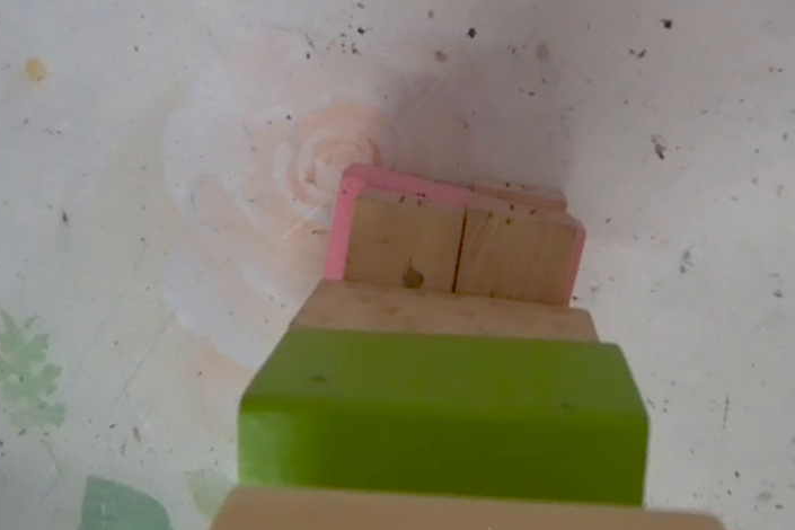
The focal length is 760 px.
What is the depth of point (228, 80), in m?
0.21
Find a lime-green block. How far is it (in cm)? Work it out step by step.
Position in the image: (364, 409)
Endpoints: (241, 403), (647, 426)
Size in pixels = √((647 - 241)² + (426 - 403)²) = 407 px
True size ≈ 5.9 cm
Distance = focal length · true size / size in pixels = 760 · 5.9 / 407 = 11.0 cm
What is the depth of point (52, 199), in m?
0.21
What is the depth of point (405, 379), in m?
0.12
